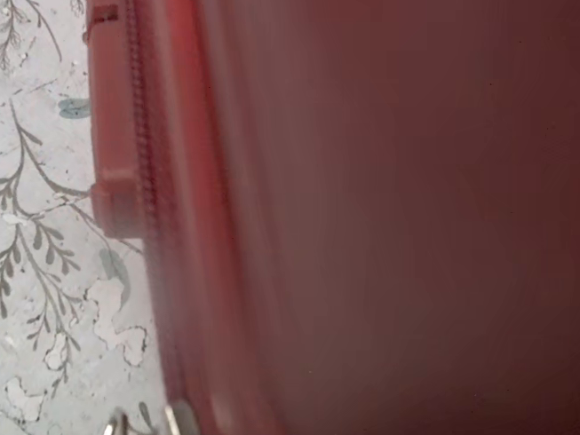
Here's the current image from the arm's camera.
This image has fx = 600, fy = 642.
Along the viewing direction, how far away is pixel x=35, y=162?

21.7 cm from the camera.

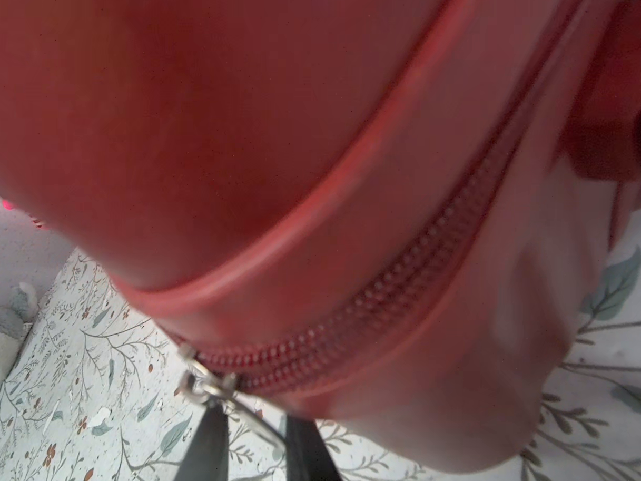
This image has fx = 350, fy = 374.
Along the viewing direction, how far away is pixel x=598, y=158?

10.2 cm from the camera.

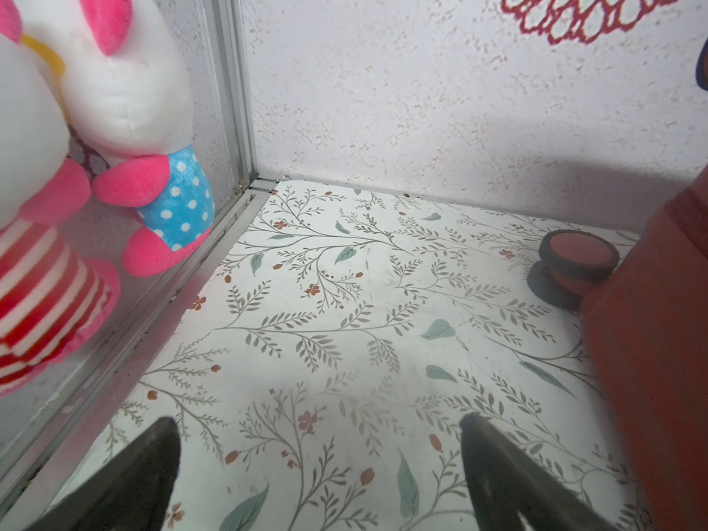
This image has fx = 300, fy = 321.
Along the viewing direction, how far away is pixel x=618, y=299?

22.5 cm from the camera.

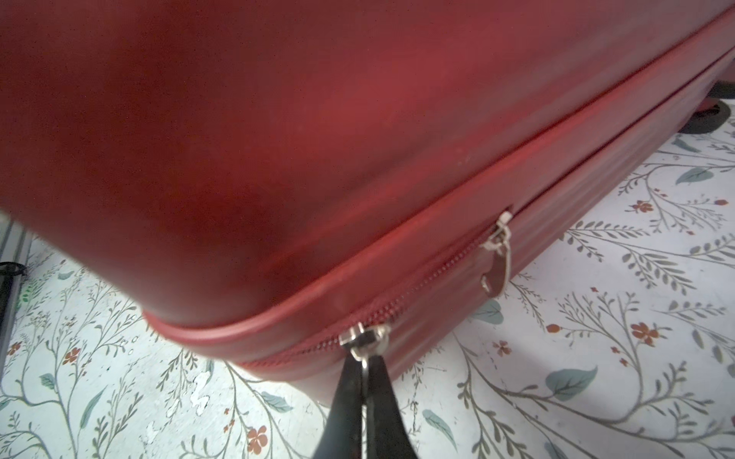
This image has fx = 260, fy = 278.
Along the viewing direction, how far away is pixel x=618, y=357?

16.1 cm from the camera.

